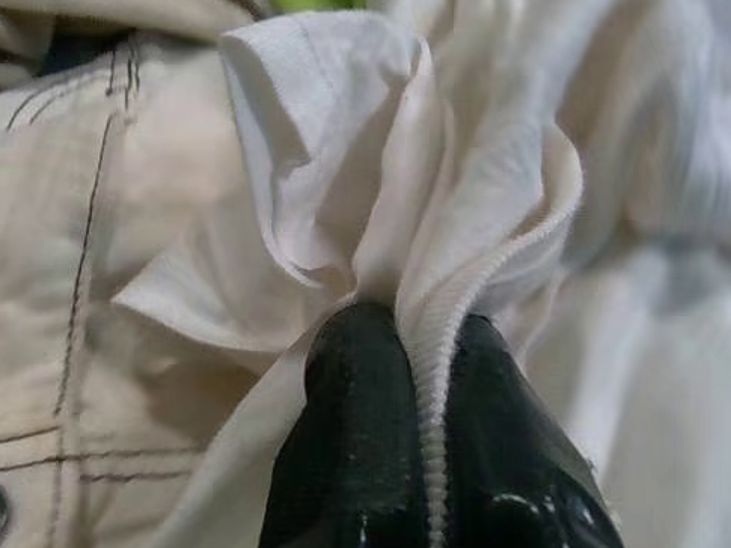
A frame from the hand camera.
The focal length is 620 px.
Prompt: How far does point (532,240) lie from the point of view of this shot? Say it as you would aloud.
Response: Three inches.

Prompt: Give me the depth of point (630,253). Say it as you would aloud.
Response: Five inches.

Prompt: Camera distance of point (448,225)? Say it as you would aloud.
Response: Three inches.

Prompt: Need the closer of point (333,268) and point (424,285) to the camera.
Response: Point (424,285).

Prompt: What's the distance to point (89,450) from the camera position? Say it as you would aloud.
Response: Four inches.

Prompt: Find the distance between point (137,62) and point (532,240). Say it as you would aloud.
Response: Six inches.

Prompt: Point (137,62) — depth? Say it as you would aloud.
Response: Seven inches.

